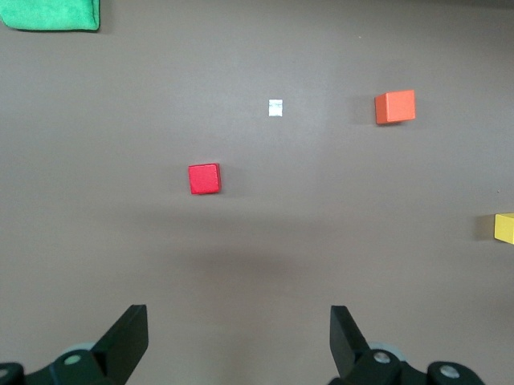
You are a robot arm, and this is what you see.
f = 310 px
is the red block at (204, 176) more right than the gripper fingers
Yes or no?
no
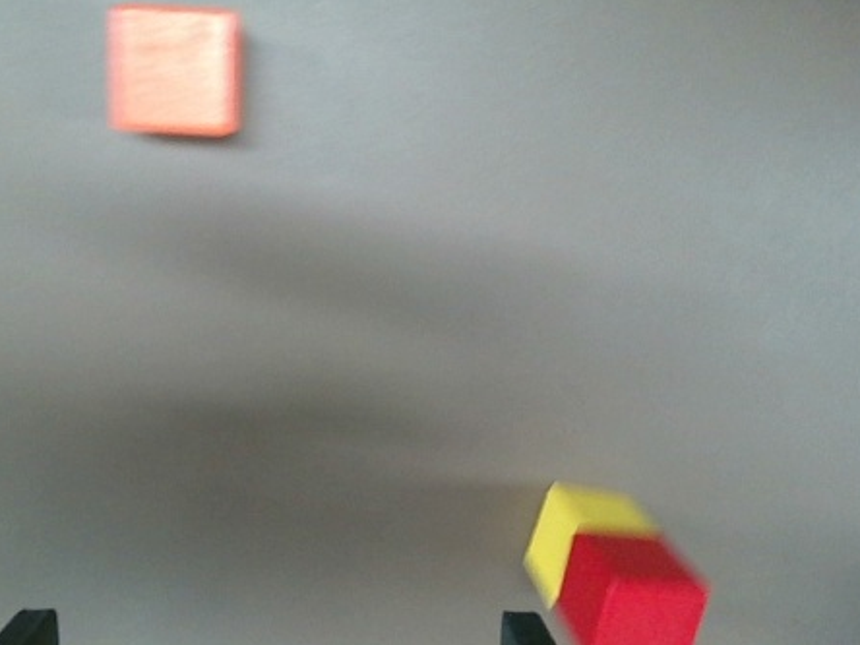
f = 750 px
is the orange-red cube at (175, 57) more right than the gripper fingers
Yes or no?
no
